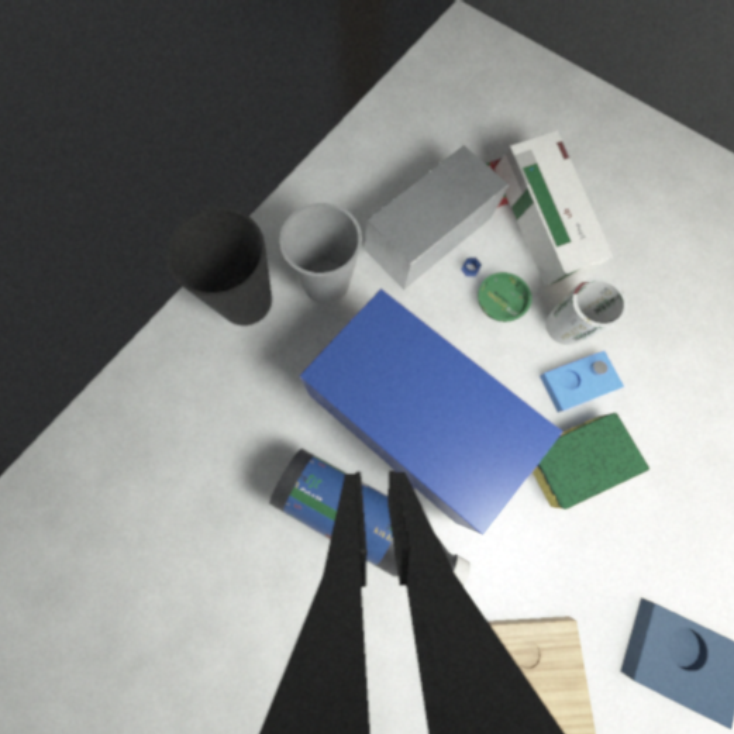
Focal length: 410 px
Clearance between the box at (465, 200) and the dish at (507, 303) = 2 inches
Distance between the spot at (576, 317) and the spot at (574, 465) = 6 inches
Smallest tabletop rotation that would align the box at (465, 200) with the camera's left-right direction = 42°
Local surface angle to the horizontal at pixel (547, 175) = 8°
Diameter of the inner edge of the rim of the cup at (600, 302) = 2 inches
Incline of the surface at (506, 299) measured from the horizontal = 0°
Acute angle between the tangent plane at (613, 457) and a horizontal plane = 0°
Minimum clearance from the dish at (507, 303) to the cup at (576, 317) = 1 inch
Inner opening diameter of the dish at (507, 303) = 2 inches
